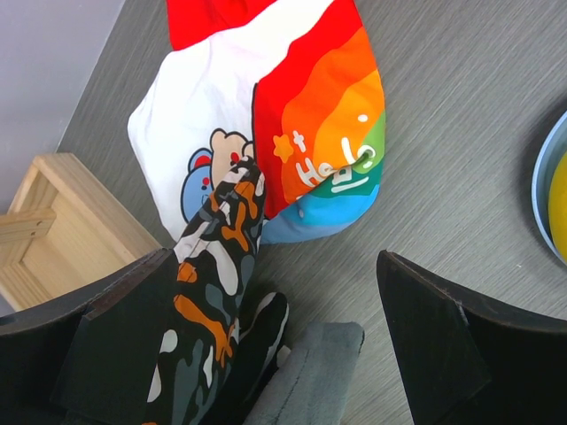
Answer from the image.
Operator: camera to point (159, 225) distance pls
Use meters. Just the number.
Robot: 0.465
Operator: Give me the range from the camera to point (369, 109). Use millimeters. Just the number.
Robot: 295
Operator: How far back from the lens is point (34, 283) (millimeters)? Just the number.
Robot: 550
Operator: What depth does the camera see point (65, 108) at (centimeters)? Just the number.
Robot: 46.1
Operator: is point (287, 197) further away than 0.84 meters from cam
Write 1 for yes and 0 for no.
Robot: 0
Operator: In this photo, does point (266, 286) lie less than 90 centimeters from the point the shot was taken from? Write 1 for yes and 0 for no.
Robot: 1
